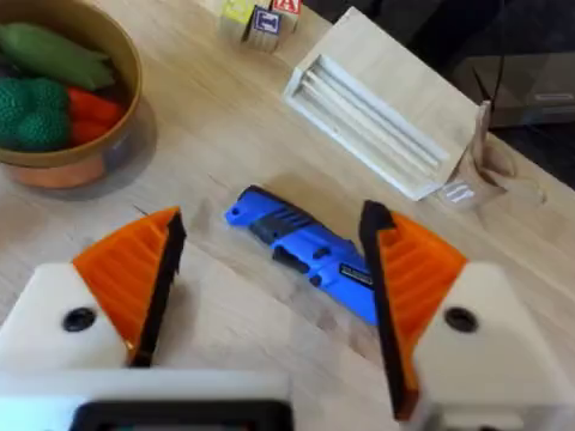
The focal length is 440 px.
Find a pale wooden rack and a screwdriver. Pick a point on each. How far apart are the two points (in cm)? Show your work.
Pale wooden rack: at (389, 105), depth ≈ 47.4 cm
Screwdriver: at (309, 250), depth ≈ 40.4 cm
Offset in the image plane ≈ 17.8 cm
Depth offset = 47.4 − 40.4 = 7.0 cm
Distance = √(offset in the image plane² + depth offset²) = √(17.8² + 7.0²) = 19.1 cm
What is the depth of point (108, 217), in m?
0.415
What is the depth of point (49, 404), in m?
0.094
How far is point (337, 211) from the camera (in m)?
0.474
